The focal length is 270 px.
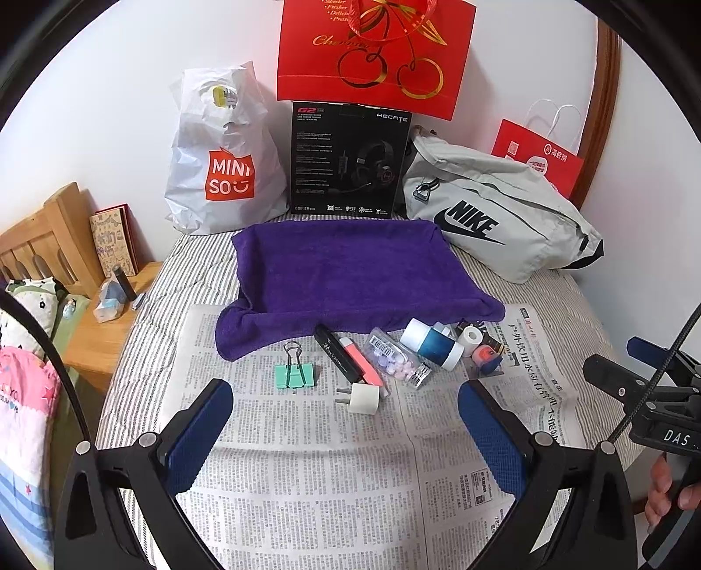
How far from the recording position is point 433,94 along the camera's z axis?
0.340m

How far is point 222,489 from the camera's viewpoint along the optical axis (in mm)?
191

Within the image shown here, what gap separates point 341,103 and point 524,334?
0.487 metres

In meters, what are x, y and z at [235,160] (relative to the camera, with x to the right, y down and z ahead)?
(-0.175, -0.228, 0.355)

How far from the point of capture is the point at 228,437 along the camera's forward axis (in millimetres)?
234

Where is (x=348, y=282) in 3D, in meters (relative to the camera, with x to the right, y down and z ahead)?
(0.002, -0.034, 0.400)

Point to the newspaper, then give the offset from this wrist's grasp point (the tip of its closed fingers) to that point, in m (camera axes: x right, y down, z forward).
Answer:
(307, 461), offset (-0.036, 0.111, 0.090)

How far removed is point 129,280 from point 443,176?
2.842 feet

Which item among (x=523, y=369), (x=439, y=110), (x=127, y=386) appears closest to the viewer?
(x=127, y=386)

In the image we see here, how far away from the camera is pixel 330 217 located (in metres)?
0.535

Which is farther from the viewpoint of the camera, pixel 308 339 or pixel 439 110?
pixel 439 110

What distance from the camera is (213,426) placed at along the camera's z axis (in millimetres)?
85

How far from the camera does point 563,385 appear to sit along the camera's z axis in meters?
0.292

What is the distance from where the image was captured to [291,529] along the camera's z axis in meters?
0.176

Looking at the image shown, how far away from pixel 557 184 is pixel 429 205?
37.1cm

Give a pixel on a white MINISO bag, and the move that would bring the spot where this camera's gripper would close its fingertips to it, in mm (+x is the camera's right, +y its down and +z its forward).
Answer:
[219, 154], offset (-202, -275, 217)

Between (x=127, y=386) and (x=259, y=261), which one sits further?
(x=259, y=261)

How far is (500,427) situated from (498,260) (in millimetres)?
452

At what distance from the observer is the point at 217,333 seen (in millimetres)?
284

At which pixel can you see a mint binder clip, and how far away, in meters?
(295, 373), 0.283 meters
